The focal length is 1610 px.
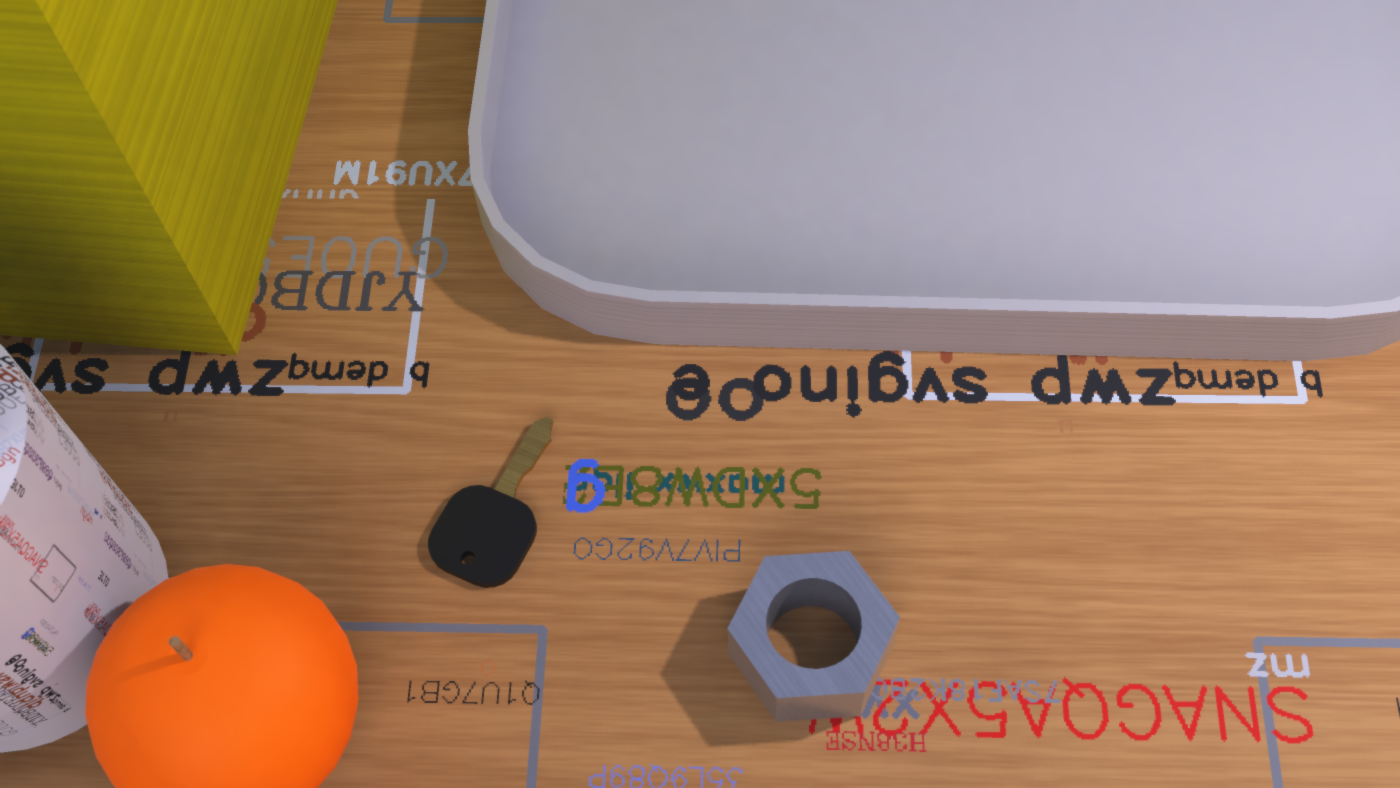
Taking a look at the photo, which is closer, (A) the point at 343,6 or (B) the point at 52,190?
(B) the point at 52,190

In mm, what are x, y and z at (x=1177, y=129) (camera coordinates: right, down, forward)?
(150, -83, 506)

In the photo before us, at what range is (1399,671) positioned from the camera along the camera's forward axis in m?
0.42

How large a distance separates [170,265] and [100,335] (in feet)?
0.18

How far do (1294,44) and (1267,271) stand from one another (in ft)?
0.29

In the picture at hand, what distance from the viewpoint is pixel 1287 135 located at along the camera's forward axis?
1.653 ft

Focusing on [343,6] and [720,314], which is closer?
[720,314]

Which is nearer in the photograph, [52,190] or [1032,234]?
[52,190]

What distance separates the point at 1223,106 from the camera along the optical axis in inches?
20.07

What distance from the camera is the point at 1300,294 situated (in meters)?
0.48

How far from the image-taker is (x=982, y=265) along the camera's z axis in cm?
48.4

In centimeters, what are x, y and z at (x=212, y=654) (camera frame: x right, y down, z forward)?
(-11.3, 6.0, 37.3)

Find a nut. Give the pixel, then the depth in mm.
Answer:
(832, 593), 426 mm

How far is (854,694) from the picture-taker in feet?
1.33

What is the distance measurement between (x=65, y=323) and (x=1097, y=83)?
0.33m

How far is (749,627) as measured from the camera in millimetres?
414

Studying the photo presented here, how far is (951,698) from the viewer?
425mm

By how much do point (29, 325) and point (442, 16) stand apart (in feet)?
0.55
